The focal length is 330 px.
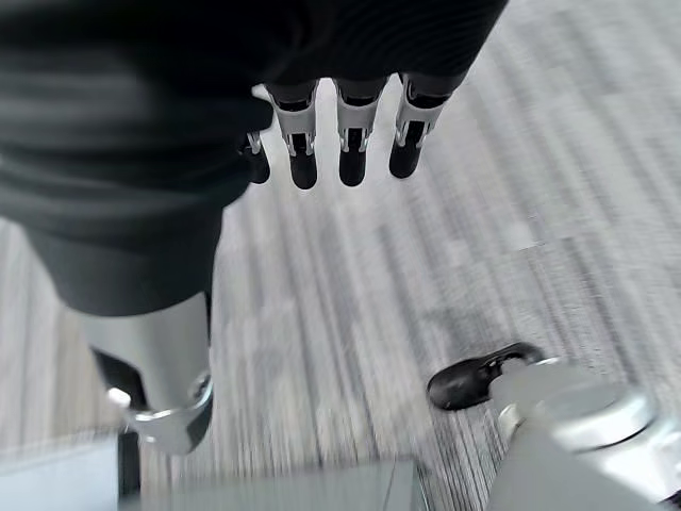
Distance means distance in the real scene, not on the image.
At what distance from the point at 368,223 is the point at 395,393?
1.019 ft

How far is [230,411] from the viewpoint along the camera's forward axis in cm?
62.9

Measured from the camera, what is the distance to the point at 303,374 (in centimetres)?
61.0

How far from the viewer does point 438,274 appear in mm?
593

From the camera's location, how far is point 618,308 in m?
0.52

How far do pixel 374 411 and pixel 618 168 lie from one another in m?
0.58

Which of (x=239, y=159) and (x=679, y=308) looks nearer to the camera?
(x=239, y=159)

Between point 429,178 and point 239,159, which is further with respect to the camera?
point 429,178

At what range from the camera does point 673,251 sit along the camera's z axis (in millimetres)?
519

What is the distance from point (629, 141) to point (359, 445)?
69.3 centimetres

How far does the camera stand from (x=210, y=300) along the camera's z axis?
0.08 m

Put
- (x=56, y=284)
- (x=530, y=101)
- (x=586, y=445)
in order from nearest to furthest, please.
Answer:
(x=56, y=284) → (x=586, y=445) → (x=530, y=101)

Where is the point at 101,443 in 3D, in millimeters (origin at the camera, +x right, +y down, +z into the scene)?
(-400, 311, 606)

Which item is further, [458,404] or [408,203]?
[408,203]

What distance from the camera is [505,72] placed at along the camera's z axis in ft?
2.14

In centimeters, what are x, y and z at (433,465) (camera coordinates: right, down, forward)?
(17.2, 30.6, 53.0)

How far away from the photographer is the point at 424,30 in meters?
0.07

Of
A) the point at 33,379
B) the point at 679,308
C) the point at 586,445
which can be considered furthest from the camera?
the point at 33,379

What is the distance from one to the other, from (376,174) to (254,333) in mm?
394

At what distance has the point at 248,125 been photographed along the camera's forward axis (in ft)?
0.21

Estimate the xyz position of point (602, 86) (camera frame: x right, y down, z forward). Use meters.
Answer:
(0.505, -0.333, 0.604)

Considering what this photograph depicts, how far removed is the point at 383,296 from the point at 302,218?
0.747 feet

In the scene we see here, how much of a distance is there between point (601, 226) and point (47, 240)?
70.8cm
